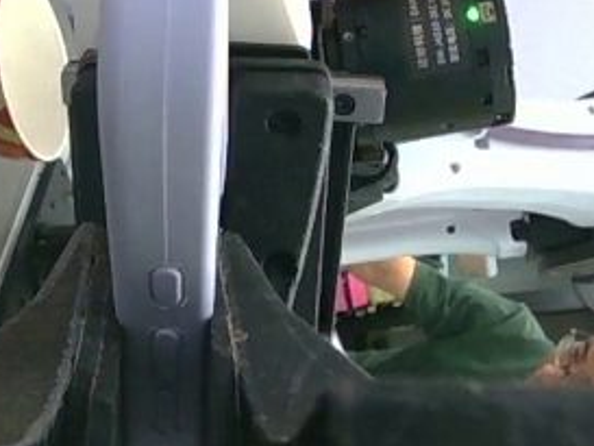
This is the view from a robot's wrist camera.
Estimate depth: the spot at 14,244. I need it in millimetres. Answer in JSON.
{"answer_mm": 594}
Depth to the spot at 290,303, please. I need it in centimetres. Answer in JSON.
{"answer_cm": 19.6}
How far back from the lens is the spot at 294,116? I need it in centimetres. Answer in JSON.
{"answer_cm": 19.0}
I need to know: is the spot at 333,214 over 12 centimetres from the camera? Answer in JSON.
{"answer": true}
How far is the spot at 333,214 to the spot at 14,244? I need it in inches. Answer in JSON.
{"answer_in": 16.7}
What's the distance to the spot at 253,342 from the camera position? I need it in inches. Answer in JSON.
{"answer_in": 3.7}
